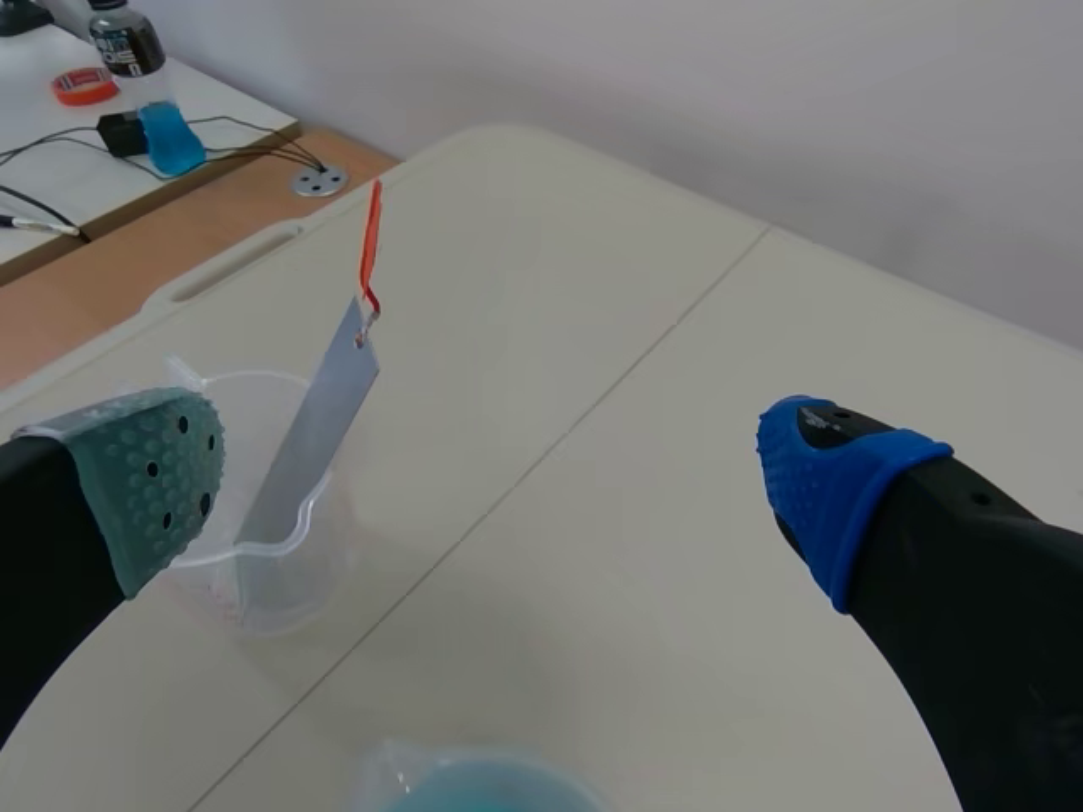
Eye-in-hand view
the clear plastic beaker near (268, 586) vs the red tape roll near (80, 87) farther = The red tape roll
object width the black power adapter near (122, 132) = 6.1 centimeters
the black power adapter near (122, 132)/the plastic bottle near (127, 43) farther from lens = The black power adapter
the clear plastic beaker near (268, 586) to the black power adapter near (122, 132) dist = 92.0 centimeters
